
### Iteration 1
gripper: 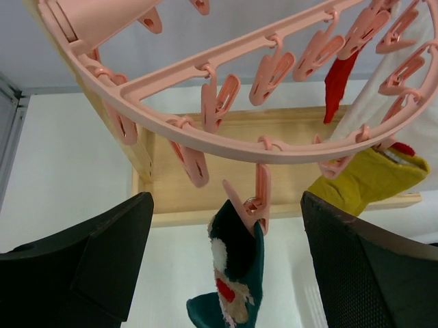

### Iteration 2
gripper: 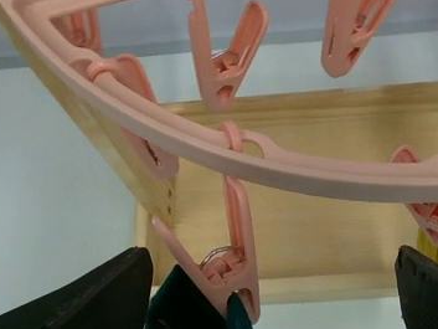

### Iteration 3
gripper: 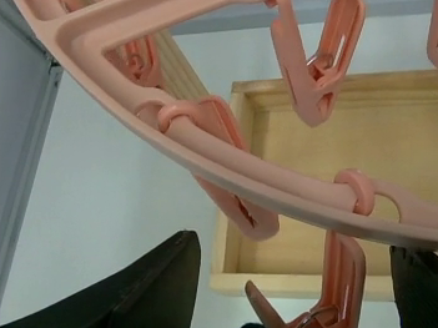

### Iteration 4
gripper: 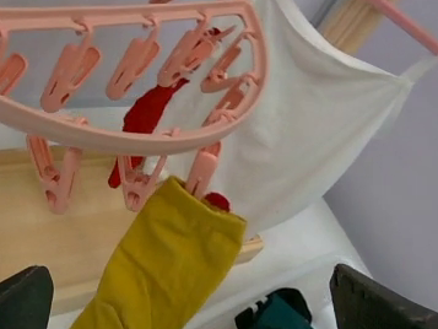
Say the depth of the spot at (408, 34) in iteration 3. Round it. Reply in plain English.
About 0.58m.
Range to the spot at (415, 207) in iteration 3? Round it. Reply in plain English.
I'd estimate 0.10m.
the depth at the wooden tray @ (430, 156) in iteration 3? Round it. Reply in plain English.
Approximately 0.50m.
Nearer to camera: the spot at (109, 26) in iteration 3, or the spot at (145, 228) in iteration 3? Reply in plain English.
The spot at (109, 26) in iteration 3, it seems.
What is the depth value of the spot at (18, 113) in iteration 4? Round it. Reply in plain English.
Roughly 0.23m.
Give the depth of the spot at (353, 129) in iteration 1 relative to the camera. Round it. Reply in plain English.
The spot at (353, 129) in iteration 1 sits about 0.55m away.
